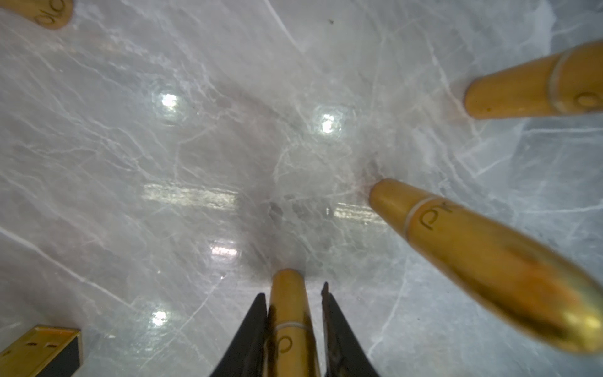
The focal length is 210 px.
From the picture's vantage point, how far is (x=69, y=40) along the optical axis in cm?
8.6

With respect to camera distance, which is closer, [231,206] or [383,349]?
[231,206]

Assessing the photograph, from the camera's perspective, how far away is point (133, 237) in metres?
0.104

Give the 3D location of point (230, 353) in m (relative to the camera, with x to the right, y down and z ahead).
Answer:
(-0.019, 0.047, 0.063)

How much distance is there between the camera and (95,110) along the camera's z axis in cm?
9.1

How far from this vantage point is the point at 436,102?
0.097 m

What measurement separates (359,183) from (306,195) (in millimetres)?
26

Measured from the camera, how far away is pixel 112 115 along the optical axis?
0.302 ft

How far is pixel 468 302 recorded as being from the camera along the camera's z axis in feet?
0.395

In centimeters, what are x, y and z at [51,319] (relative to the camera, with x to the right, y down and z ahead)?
(-12.8, 6.7, 11.1)

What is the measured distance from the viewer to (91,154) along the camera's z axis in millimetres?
95

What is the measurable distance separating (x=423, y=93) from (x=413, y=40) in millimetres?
21

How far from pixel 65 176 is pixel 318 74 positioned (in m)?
0.123

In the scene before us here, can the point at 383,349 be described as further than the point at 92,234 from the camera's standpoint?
Yes

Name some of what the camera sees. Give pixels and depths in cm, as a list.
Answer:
- lipstick [290,303]: 8.7 cm

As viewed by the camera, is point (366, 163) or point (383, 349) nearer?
point (366, 163)

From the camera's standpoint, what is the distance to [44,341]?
0.343ft
